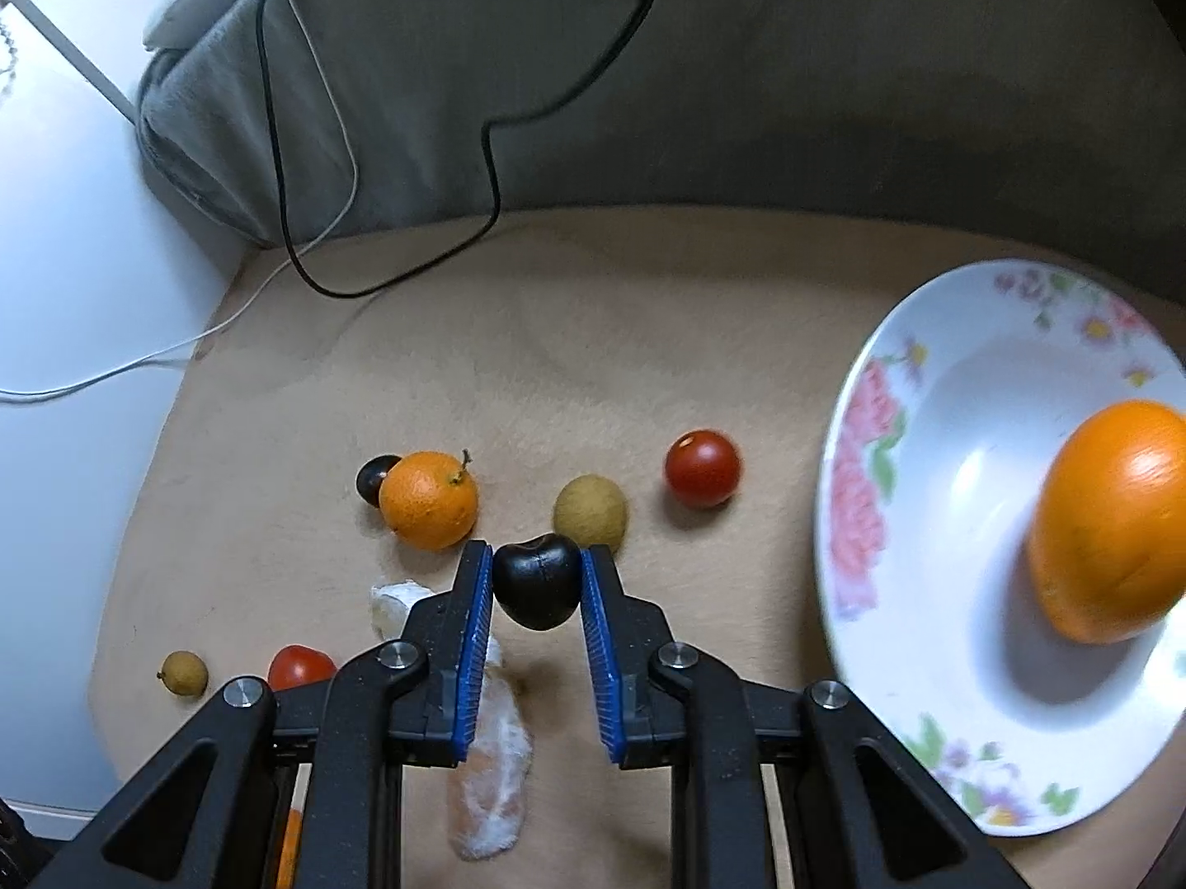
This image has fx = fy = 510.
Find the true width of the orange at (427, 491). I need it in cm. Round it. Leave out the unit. 4
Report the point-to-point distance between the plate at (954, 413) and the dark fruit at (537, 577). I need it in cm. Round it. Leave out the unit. 14
